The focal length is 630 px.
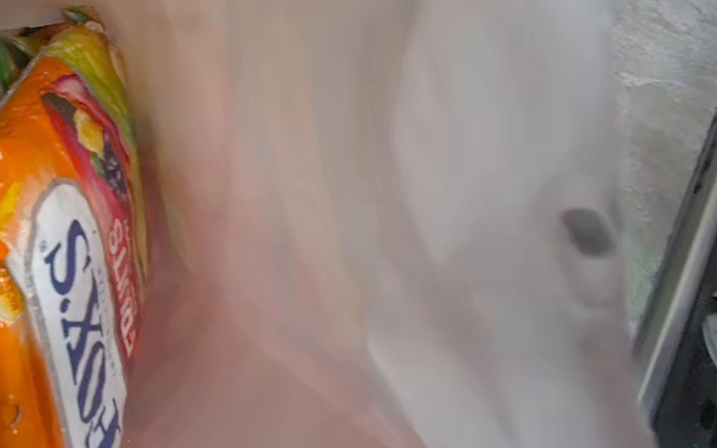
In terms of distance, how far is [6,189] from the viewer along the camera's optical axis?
0.126 meters

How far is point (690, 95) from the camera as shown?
51.8 centimetres

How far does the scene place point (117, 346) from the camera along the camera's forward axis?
16.4cm

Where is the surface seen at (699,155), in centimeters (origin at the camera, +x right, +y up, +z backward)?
(20.4, 4.6, -49.8)

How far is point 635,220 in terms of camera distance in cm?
45.7

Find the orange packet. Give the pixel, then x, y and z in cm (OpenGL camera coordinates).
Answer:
(54,303), at (-7.1, -1.9, -14.0)

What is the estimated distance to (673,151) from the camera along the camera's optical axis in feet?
1.612

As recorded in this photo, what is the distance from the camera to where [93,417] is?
155 millimetres

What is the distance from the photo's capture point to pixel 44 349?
138mm

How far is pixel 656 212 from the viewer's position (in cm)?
46.5
